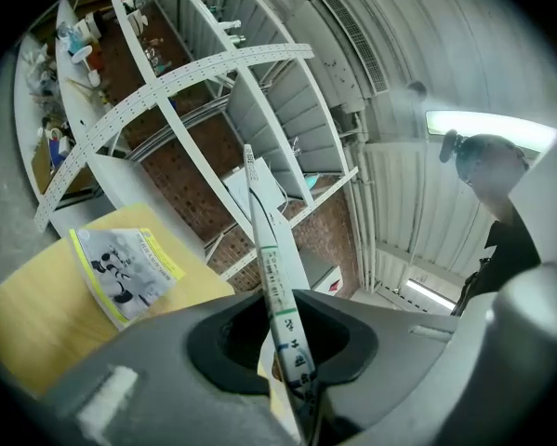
In three-dimensional space, how far apart are the spot at pixel (192, 230) and the spot at pixel (312, 135)? (in inches) Round it.
Answer:
51in
Is the camera closer to the spot at pixel (350, 128) than to the spot at pixel (192, 230)? (Y/N)
Answer:
N
Could you work out the distance between the spot at pixel (328, 103) and the spot at pixel (211, 154)? (in inches) Round it.
Answer:
54in
Of the two, the spot at pixel (312, 135) and the spot at pixel (167, 234), which is closest to the camera?
Answer:
the spot at pixel (167, 234)
If you stretched a string from the spot at pixel (167, 234) straight to the spot at pixel (235, 171), how long would it be? (in inches) Round it.
Answer:
16in
